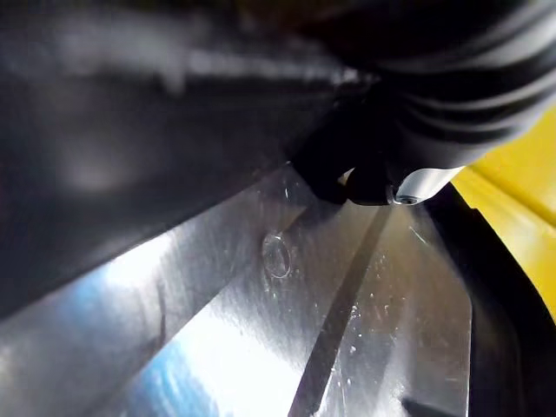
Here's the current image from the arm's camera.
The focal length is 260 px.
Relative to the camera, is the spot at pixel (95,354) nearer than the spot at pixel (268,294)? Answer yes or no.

Yes.

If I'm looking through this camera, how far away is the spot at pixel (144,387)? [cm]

7.2 centimetres.

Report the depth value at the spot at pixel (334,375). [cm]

10.0 centimetres.

